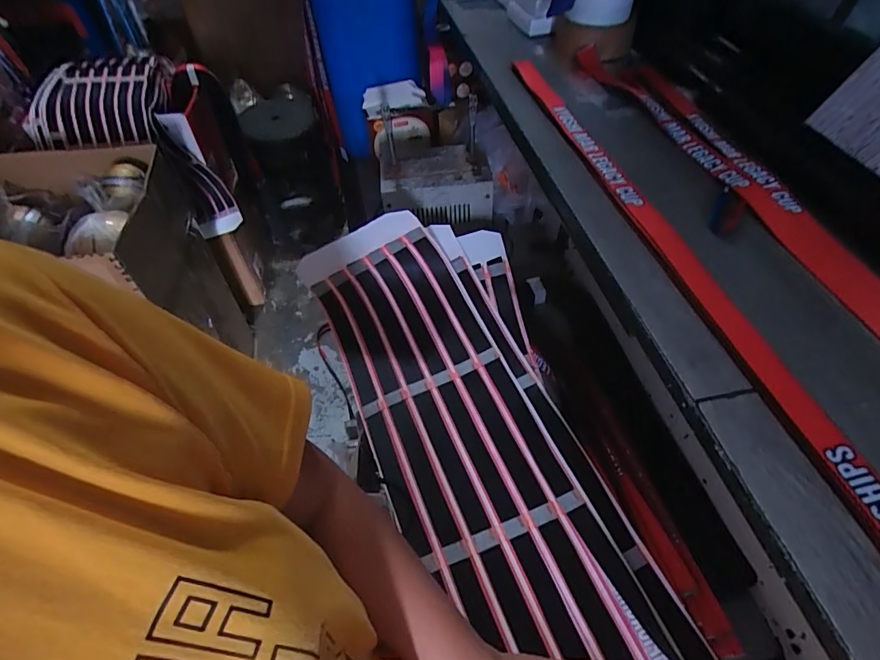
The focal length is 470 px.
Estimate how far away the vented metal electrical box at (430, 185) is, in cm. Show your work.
Edges: (379, 184), (493, 184)
Real span ≈ 19.0 cm
Span in pixels = 493 − 379 = 114 px
Depth = focal length × real span / span in pixels = 470 × 19.0 / 114 = 78.3 cm
